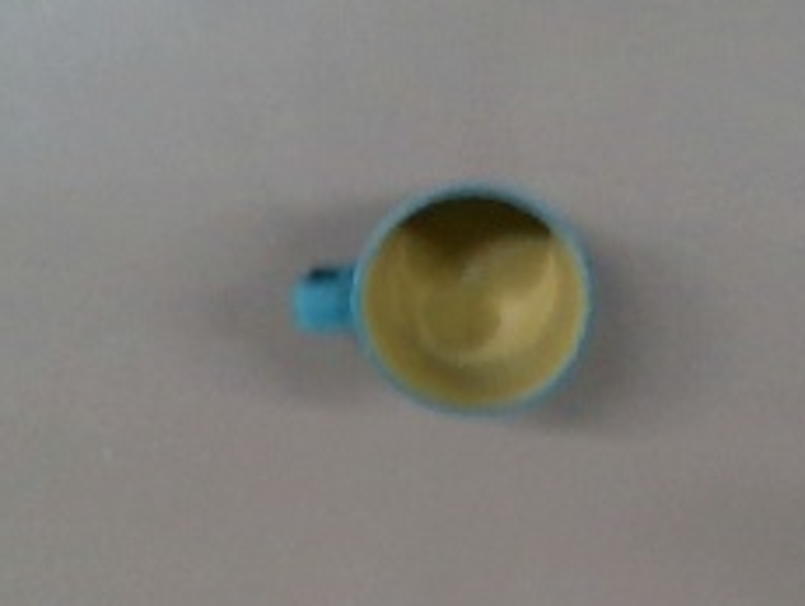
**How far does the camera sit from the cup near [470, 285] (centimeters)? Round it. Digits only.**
57

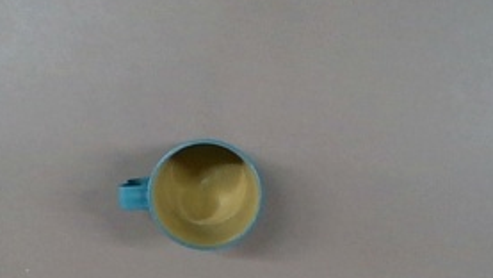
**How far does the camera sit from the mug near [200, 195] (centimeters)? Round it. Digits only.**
60

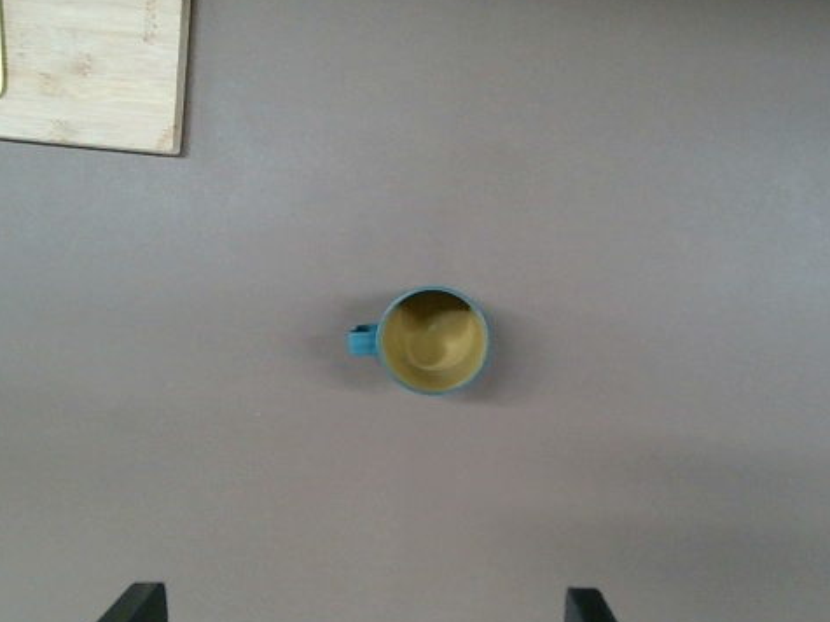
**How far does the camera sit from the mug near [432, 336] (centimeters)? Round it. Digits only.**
60

